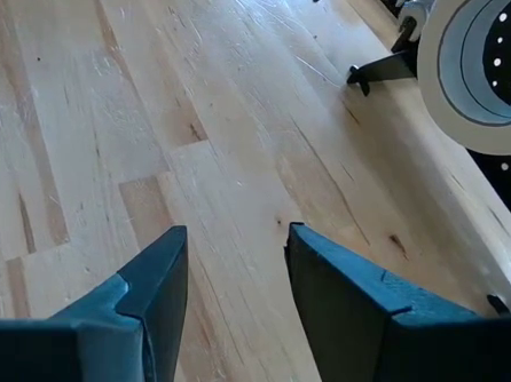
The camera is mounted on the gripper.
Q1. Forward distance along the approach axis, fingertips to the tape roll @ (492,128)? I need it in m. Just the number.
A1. 0.12

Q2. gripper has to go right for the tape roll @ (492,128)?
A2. yes

